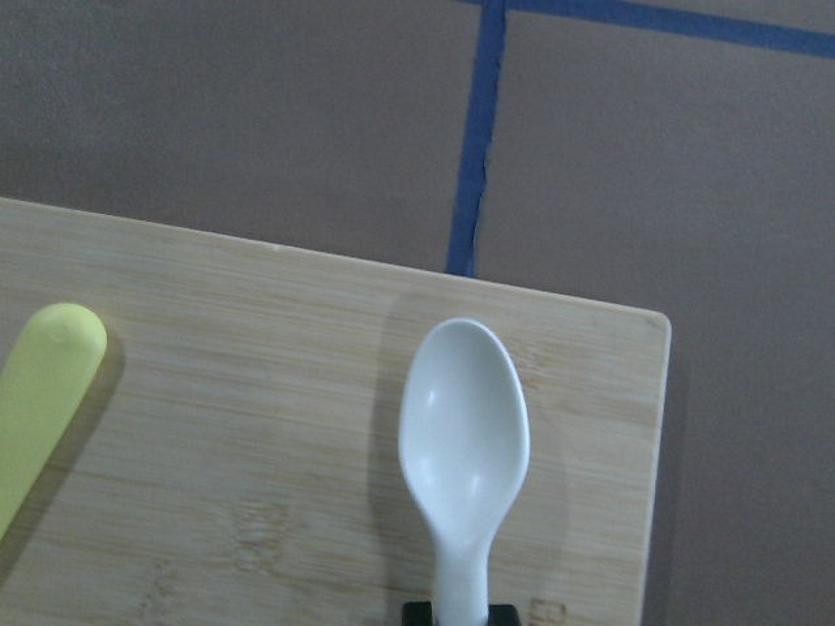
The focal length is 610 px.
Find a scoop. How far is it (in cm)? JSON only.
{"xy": [463, 438], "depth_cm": 16.2}
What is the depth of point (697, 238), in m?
0.20
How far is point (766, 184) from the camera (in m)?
0.21
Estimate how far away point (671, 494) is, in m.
0.19
